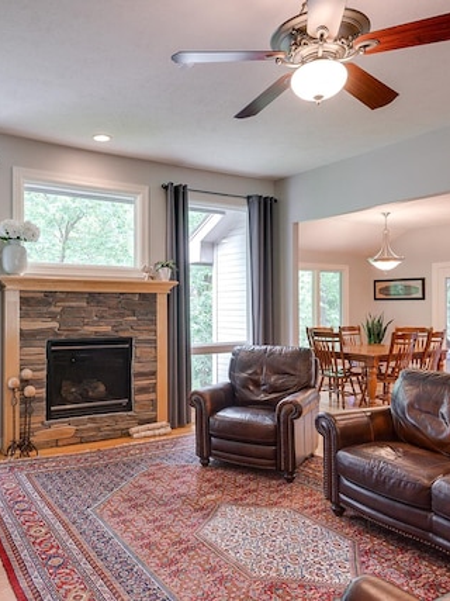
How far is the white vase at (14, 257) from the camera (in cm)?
421.9
